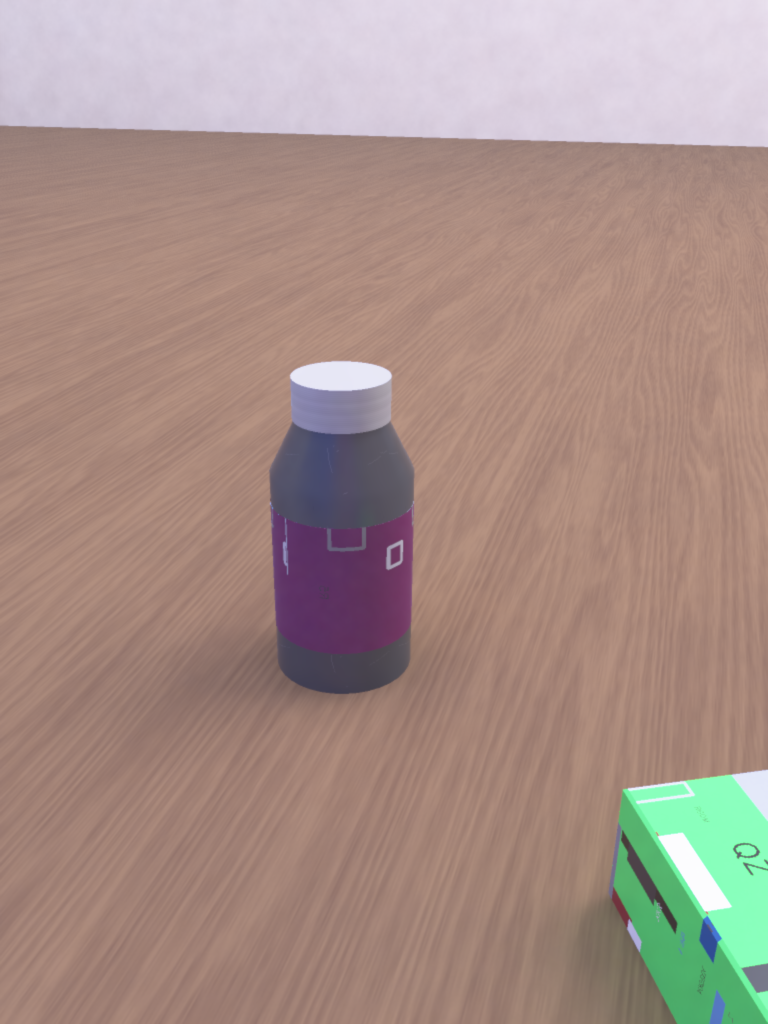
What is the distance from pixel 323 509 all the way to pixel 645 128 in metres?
2.648

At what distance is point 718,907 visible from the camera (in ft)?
0.618

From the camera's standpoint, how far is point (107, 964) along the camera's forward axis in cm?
21.5

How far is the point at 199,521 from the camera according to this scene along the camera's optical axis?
0.424 metres

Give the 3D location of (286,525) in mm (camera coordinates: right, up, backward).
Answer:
(-29, -4, -291)

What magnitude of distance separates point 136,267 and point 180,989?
84.7 centimetres

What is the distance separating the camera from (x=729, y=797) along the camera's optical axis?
21.7 centimetres

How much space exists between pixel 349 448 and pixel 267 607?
99mm

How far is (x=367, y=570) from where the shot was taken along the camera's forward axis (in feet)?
0.955

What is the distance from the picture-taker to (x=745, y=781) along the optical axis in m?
0.222

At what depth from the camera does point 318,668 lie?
305 millimetres

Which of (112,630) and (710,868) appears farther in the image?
(112,630)

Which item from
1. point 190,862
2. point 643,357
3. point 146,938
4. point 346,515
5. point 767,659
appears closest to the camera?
point 146,938

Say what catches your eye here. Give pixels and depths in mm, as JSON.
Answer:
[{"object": "bottle", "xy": [342, 532], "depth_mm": 284}]

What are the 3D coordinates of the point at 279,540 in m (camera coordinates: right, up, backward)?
(-0.032, -0.009, -0.296)

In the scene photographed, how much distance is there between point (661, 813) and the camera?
0.212 metres

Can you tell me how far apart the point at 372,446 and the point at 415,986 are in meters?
0.142

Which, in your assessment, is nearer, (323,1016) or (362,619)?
(323,1016)
